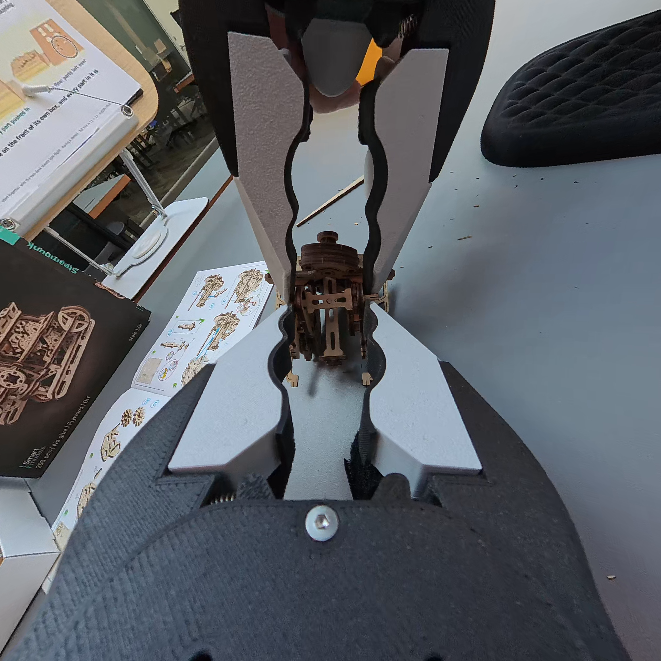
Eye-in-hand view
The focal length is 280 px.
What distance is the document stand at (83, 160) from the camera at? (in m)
0.321

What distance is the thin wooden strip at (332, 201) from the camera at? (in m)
0.285

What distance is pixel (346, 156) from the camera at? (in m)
0.324

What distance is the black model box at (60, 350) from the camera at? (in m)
0.278

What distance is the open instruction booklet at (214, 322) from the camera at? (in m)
0.276

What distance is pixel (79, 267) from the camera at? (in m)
1.093

